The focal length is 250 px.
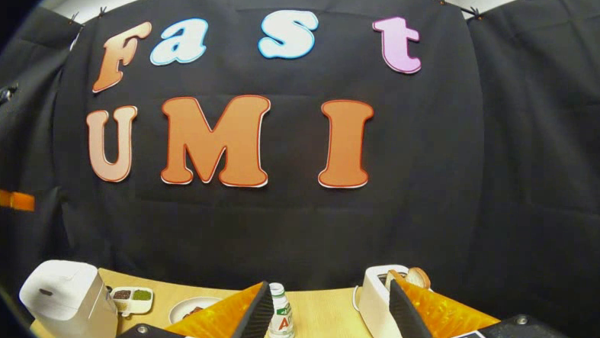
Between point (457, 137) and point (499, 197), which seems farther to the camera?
point (457, 137)

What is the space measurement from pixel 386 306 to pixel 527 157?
2.199 feet

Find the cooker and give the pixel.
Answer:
(69,301)

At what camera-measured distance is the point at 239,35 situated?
714mm

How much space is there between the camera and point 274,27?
0.72 metres

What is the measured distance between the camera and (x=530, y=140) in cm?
51.2

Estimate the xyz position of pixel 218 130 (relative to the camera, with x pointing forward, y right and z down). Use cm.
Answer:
(72.9, -25.7, -13.5)

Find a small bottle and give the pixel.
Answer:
(280, 314)

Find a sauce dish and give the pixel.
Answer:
(133, 297)

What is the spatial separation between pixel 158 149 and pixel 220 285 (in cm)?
58.4

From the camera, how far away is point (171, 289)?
2.133 feet

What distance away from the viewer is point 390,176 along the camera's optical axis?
2.525 feet

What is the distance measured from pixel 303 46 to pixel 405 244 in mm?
866

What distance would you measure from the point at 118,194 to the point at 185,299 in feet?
1.64

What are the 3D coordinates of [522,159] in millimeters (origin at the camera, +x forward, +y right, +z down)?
(546, 713, -46)

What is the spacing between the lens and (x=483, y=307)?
1.872 feet

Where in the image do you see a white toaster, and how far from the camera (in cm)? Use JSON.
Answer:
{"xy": [377, 313], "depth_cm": 43.7}

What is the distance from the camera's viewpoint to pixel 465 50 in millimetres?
749

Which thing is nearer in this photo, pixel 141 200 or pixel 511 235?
pixel 511 235

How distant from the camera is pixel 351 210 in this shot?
0.77 m

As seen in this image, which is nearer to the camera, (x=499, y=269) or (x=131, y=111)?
(x=499, y=269)
